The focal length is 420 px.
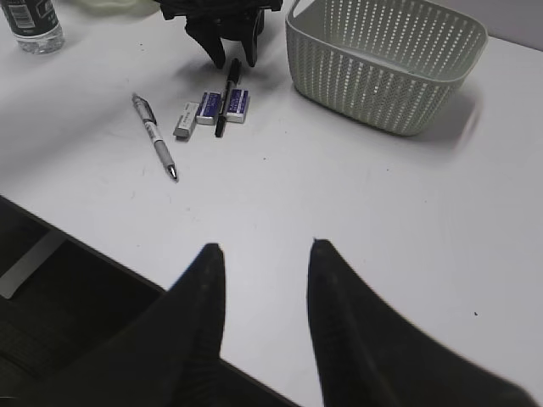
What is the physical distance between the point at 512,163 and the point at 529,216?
72mm

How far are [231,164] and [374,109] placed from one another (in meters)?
0.167

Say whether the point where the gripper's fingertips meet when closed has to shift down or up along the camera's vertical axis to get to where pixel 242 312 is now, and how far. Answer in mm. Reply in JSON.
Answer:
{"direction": "down", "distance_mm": 76}

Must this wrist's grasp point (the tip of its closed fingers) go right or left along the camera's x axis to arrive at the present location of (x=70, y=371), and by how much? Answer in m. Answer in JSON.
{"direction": "left", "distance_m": 0.029}

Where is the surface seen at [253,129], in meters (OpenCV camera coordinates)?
(-0.023, -0.068, 0.475)

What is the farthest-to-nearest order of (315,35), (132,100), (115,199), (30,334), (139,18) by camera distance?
(30,334) → (139,18) → (315,35) → (132,100) → (115,199)

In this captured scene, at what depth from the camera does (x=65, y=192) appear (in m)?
0.413

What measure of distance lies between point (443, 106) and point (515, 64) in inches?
8.90

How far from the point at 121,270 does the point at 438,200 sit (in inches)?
12.18

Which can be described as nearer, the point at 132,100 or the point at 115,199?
the point at 115,199

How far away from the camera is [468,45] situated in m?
0.483

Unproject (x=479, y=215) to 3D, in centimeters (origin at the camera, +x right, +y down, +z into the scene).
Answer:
(20.2, 2.7, 41.0)

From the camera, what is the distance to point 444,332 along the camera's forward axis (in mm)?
336

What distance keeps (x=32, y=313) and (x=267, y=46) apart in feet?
3.143

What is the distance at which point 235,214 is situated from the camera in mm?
401

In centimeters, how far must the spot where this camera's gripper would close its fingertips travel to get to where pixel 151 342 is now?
5.3

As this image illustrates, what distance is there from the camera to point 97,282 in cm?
114.7

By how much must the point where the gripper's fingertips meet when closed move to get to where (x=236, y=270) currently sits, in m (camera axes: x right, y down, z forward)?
(-0.031, 0.046, 0.244)

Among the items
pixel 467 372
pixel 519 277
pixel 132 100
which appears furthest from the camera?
pixel 132 100

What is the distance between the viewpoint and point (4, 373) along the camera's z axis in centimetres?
99.6

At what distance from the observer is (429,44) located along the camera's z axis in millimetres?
520

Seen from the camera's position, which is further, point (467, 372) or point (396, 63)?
point (396, 63)

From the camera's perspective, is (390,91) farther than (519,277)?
Yes

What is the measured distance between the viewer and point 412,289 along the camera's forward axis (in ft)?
1.175

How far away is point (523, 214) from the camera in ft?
1.355

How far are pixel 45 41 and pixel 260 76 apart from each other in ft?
0.919

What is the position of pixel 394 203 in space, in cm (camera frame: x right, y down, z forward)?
(12.1, 1.5, 41.6)
